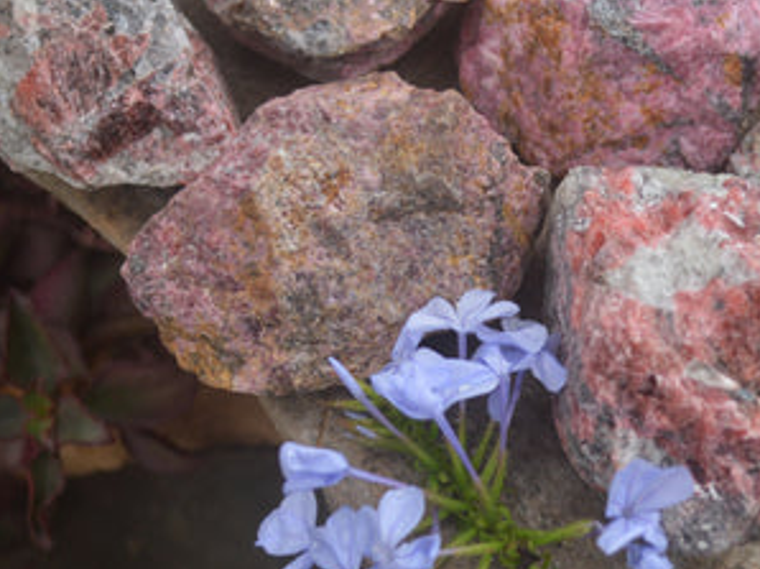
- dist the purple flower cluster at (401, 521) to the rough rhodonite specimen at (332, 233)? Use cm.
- 6.9 centimeters
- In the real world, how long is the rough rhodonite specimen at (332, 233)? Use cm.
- 8.2 centimeters
